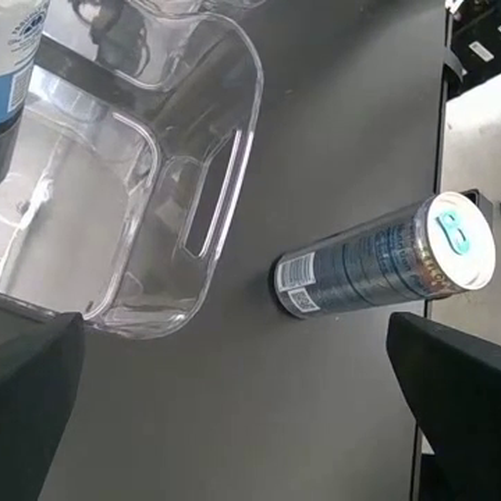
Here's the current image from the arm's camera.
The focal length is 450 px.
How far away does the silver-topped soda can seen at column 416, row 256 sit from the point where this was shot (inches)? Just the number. 8.9
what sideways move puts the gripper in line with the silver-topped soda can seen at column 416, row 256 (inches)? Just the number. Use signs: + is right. 3.8
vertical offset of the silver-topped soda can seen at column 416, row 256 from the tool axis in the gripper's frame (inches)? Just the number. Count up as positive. -0.9
